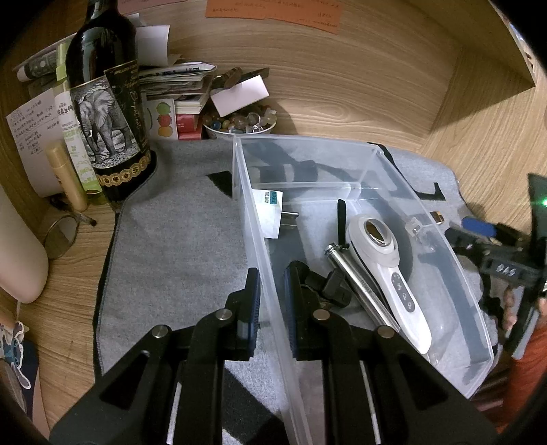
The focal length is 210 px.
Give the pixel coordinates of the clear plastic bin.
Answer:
(458, 270)

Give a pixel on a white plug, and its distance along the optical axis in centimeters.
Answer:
(272, 214), 17.1 centimeters

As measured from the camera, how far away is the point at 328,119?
358 mm

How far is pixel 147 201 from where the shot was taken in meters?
0.189

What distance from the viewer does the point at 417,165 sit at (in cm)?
34.7

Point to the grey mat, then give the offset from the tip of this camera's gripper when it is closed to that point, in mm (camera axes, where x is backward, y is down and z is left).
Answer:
(177, 239), offset (-51, -18, 89)

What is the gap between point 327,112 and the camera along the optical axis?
34.6 centimetres

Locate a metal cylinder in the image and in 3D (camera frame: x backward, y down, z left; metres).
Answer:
(355, 284), at (-0.165, 0.054, -0.070)

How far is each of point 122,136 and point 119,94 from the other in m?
0.039

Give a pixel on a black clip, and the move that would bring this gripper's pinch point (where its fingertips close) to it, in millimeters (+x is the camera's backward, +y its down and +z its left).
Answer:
(337, 285), offset (-20, 15, -49)

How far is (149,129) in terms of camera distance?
0.207 metres

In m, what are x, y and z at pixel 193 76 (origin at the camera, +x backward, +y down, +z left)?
(-0.173, -0.155, 0.086)

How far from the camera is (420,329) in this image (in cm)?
13.6

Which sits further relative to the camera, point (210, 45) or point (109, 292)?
point (210, 45)

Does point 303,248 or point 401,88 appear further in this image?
point 401,88

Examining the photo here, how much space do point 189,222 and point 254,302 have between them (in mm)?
136

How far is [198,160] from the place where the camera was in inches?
9.24

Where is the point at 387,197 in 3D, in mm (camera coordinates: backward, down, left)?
(-202, -26, -123)

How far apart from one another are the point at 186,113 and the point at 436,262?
0.998 feet

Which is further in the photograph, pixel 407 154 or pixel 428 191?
pixel 407 154

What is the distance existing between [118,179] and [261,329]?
186 mm

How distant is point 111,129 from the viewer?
12.4 centimetres
